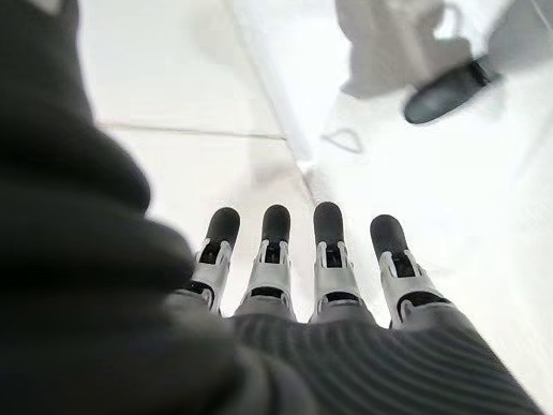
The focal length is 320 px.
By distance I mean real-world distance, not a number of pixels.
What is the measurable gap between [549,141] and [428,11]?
0.25 metres

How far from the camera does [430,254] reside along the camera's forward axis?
518 mm

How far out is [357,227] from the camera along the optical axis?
0.54m

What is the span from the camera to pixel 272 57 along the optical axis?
519 mm

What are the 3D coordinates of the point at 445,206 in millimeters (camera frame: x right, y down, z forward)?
(264, -1, 498)

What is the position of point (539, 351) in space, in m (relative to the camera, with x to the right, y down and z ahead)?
(0.428, 0.234, 0.502)

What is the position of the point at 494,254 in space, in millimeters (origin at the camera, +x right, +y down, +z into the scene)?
(340, 74, 493)

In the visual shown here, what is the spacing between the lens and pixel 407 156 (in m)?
0.50

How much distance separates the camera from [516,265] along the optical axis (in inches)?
19.19

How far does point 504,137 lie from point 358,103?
0.21m

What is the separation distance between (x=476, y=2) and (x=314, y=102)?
248mm

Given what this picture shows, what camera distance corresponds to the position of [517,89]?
0.44 m

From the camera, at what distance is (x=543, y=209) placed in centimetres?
46.2

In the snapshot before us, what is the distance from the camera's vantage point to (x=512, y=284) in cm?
49.4

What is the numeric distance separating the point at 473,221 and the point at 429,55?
25.5 centimetres

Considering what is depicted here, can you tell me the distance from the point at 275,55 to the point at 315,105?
10.2 centimetres

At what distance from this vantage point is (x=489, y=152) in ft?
1.53

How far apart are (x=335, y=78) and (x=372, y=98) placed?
6.4 centimetres
